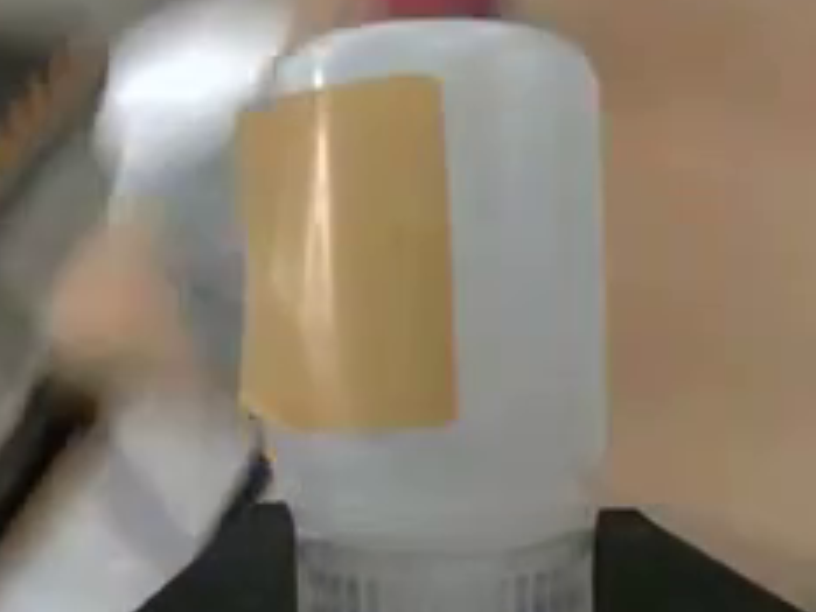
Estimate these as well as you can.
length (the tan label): 1.2 inches
